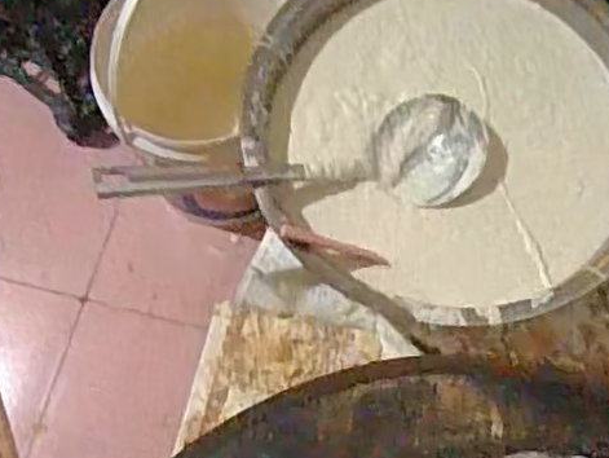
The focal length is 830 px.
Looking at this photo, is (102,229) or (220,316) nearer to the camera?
(220,316)

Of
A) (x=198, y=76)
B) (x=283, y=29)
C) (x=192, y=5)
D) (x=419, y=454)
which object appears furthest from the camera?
(x=198, y=76)

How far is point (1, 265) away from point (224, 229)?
1.296ft

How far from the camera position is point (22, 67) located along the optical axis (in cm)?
157.4

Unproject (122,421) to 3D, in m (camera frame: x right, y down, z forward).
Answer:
(-0.304, 0.320, 1.400)

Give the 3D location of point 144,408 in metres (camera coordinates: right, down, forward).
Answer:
(-0.268, 0.300, 1.405)

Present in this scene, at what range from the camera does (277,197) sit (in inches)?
30.03

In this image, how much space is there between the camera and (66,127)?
1.57m

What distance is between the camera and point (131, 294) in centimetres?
148.4

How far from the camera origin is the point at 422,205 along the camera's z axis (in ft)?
2.62

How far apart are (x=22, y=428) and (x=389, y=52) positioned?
92.3 cm

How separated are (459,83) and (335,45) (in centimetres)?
13.4

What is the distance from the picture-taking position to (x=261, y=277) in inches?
32.69

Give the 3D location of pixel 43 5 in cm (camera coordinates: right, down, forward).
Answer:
(-45.2, -38.7, 146.2)

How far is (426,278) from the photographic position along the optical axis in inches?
32.05

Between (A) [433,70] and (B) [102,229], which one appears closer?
(A) [433,70]

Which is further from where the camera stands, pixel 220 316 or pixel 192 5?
pixel 192 5

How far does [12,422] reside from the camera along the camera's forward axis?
139.2cm

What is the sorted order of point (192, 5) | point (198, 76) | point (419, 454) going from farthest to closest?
1. point (198, 76)
2. point (192, 5)
3. point (419, 454)

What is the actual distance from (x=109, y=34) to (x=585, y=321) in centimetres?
72.9

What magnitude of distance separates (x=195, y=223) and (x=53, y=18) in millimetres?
432

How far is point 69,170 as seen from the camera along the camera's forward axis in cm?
155.5

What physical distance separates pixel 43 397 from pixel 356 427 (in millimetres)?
1041
